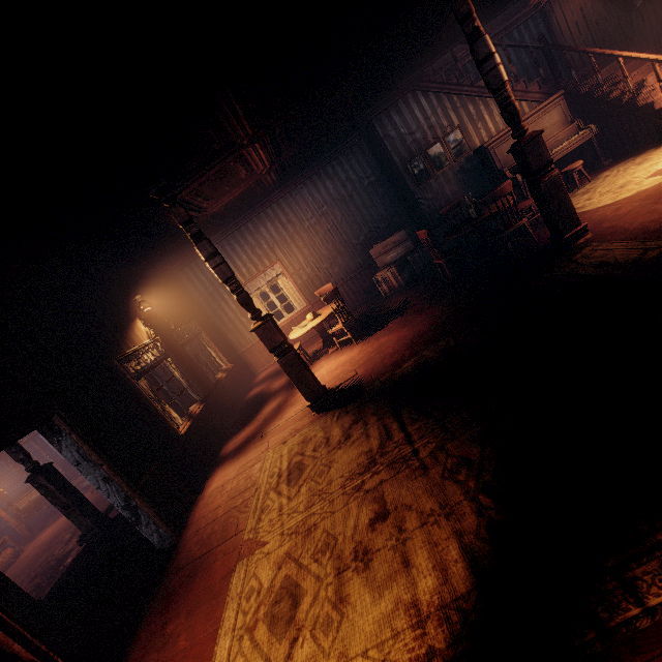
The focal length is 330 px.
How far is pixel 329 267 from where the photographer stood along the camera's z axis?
968 centimetres

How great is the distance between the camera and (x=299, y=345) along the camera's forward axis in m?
7.52

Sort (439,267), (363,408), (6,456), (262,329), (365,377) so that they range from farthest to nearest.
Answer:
(6,456), (439,267), (365,377), (262,329), (363,408)

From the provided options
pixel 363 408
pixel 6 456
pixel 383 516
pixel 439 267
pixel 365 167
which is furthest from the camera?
pixel 6 456

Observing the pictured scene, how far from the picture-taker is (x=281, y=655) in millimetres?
2188

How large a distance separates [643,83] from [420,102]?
4.32 metres

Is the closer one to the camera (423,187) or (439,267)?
(439,267)

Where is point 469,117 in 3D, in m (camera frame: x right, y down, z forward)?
(3.24, -5.02, 7.78)

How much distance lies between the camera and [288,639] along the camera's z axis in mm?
2254

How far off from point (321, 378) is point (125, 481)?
3.45 metres

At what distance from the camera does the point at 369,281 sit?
9797 mm

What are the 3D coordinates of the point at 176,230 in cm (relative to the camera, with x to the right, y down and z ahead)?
(-313, -204, 670)

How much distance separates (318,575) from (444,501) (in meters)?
1.13

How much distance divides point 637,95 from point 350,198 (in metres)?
6.19

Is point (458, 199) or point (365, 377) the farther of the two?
point (458, 199)

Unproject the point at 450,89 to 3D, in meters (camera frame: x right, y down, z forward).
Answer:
(2.73, -5.52, 7.57)

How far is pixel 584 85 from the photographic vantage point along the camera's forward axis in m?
7.26

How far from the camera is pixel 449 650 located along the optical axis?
168 centimetres

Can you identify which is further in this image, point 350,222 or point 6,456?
point 6,456

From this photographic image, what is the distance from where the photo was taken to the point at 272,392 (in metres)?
7.57

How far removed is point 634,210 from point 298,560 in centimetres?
608

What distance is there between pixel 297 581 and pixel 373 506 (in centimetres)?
82

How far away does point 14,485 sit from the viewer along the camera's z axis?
68.6 feet
